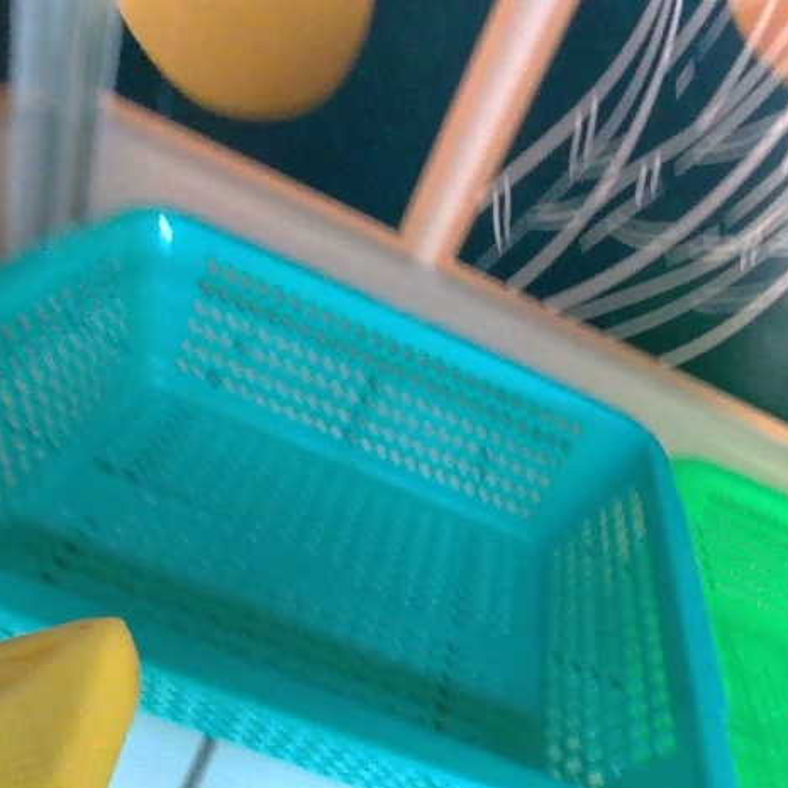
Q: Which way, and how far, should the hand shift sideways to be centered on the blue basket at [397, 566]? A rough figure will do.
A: left by 4 cm
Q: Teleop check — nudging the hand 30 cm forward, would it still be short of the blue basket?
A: no
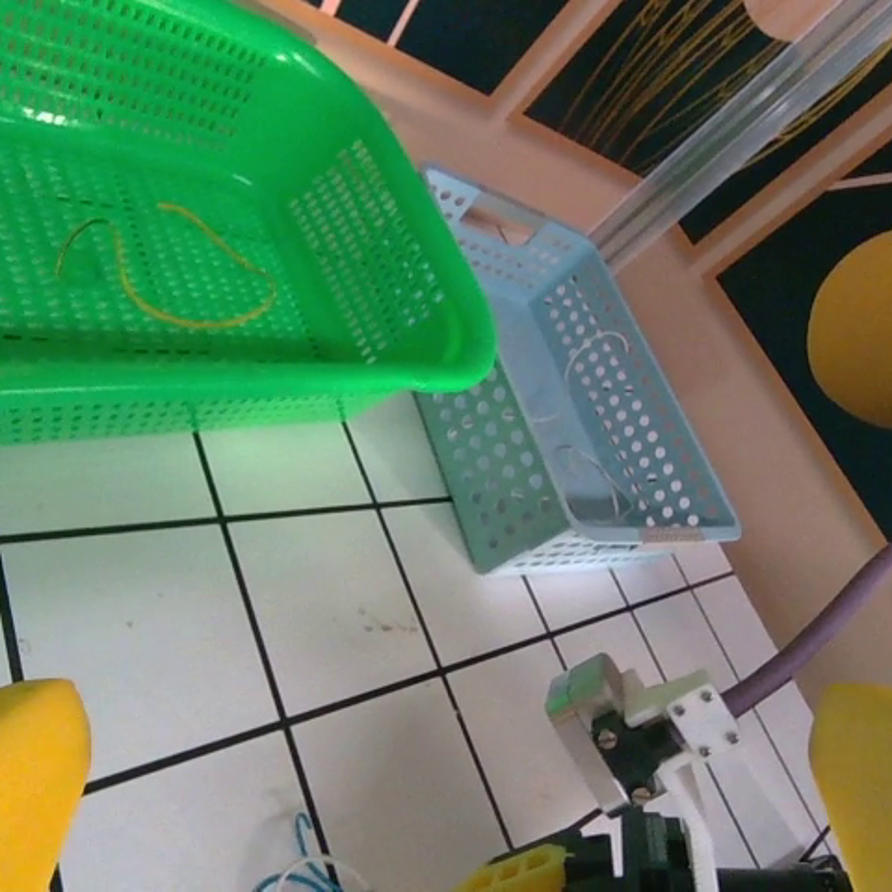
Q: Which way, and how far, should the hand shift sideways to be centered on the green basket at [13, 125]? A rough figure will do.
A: left by 23 cm
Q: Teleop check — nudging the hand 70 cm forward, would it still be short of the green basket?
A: no
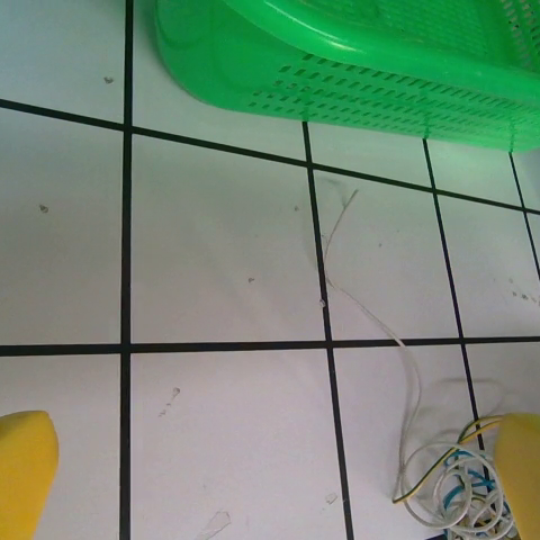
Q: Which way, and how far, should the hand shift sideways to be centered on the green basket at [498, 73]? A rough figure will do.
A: right by 10 cm
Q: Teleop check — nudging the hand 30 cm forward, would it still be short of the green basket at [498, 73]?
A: no
